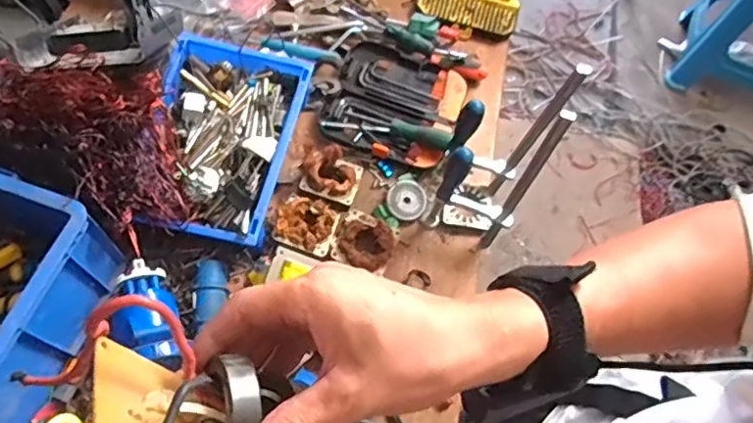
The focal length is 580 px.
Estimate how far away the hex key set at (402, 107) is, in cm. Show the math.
Opposite edges: (326, 86), (476, 131)
True size ≈ 26.1 cm
Size in the image = √((476 − 326)² + (131 − 86)²) = 157 px
Depth = focal length × true size ÷ size in the image = 580 × 26.1 ÷ 157 = 96.4 cm
